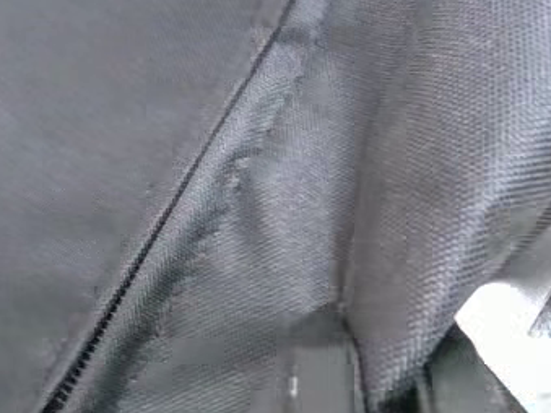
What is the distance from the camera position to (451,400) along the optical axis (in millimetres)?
67

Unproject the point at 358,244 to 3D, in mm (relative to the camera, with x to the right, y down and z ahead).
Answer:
(12, 5, 90)

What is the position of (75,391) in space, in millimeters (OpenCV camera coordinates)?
(-33, 31, 106)

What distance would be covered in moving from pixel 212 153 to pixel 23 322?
4.7 cm

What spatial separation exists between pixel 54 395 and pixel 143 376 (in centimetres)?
1.7

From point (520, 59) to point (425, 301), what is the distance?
0.03 meters

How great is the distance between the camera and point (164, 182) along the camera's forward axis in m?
0.12

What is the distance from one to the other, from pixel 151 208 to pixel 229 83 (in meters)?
0.03

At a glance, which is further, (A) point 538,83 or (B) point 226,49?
(B) point 226,49

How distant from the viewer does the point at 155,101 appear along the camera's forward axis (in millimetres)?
123

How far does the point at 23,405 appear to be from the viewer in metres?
0.11

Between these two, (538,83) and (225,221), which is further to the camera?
(225,221)

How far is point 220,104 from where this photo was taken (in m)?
0.12

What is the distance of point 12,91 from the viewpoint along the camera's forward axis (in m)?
0.14

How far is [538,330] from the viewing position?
0.10 meters

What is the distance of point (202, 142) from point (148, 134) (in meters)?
0.01

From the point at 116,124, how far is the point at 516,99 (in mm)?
76

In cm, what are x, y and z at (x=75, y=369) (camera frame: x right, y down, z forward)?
(-3.4, 2.8, 10.9)

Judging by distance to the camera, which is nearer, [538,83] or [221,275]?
[538,83]

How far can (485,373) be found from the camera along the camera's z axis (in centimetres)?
7.1

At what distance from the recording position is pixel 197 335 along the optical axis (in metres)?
0.10
